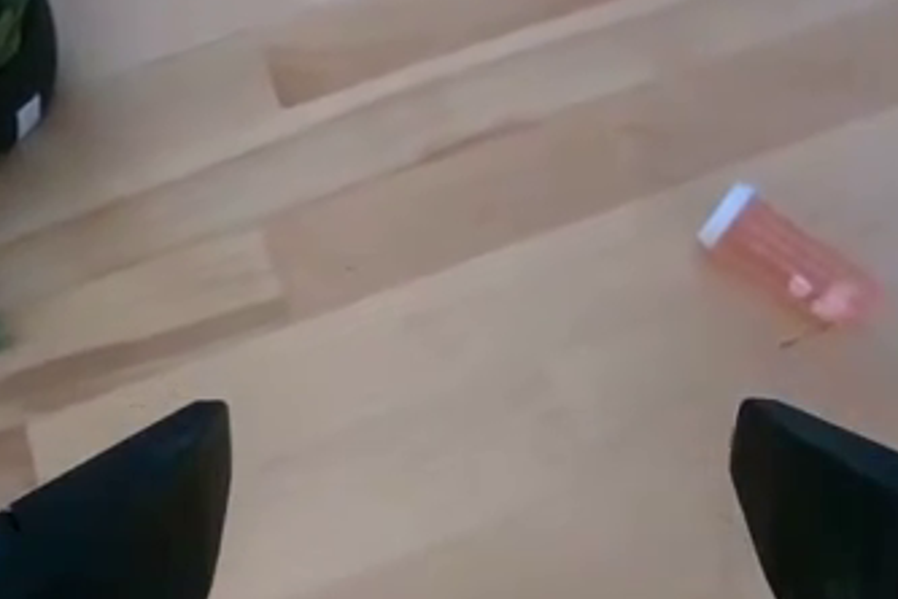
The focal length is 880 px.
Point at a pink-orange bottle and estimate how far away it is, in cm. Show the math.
Position in the image: (756, 244)
Opposite edges: (714, 209), (859, 317)
Size in the image = √((859 − 714)² + (317 − 209)²) = 181 px
True size ≈ 6.8 cm
Distance from the camera = focal length × true size ÷ size in the image = 880 × 6.8 ÷ 181 = 33.1 cm
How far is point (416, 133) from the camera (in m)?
0.365
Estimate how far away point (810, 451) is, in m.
0.087
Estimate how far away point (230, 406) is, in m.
0.324
